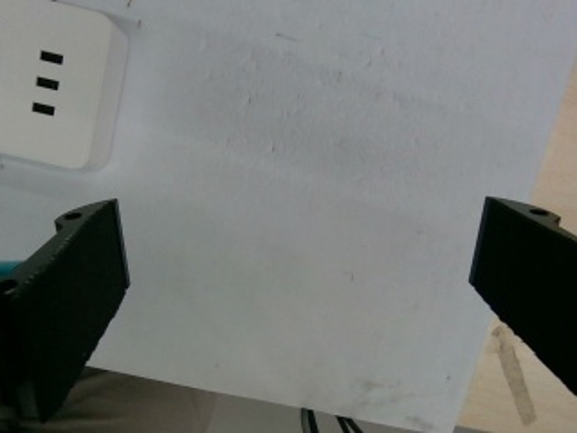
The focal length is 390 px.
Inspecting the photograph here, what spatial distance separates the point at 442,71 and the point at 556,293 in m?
0.20

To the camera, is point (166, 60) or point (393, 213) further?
point (393, 213)

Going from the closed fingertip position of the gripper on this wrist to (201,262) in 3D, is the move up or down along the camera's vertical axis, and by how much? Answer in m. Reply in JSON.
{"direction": "down", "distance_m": 0.024}

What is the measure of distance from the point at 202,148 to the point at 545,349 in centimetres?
20.3

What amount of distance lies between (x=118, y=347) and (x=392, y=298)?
0.19m

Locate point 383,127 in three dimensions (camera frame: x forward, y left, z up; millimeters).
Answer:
(252, -59, 56)

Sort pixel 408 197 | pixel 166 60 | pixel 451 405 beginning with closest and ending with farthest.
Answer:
pixel 166 60 < pixel 408 197 < pixel 451 405

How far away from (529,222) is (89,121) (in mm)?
207

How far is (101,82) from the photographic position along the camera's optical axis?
0.673 ft

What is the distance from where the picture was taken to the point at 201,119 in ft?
0.79

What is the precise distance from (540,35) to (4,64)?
1.037 ft

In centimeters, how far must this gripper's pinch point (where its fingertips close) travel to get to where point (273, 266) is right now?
14.7

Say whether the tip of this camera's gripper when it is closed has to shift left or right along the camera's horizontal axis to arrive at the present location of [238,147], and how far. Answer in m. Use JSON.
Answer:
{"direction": "left", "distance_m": 0.032}

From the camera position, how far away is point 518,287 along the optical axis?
3.65 inches

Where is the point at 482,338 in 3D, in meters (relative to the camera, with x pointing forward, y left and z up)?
(0.277, -0.132, -0.083)

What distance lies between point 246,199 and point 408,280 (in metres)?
0.12

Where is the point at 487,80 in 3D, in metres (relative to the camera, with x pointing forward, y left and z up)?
(0.255, -0.125, 0.086)

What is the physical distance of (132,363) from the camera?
0.842 ft

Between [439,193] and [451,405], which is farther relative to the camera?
[451,405]

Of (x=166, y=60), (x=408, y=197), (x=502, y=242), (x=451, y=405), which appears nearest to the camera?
(x=502, y=242)

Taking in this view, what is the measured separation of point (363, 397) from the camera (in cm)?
27.5

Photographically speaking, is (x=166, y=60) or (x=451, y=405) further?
(x=451, y=405)

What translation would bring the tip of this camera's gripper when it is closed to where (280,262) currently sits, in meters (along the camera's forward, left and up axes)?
(0.144, 0.006, -0.024)

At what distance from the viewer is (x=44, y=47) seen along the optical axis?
0.655 ft

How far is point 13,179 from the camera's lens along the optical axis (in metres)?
0.23

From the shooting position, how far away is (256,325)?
0.26 m

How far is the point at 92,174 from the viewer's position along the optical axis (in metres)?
0.24
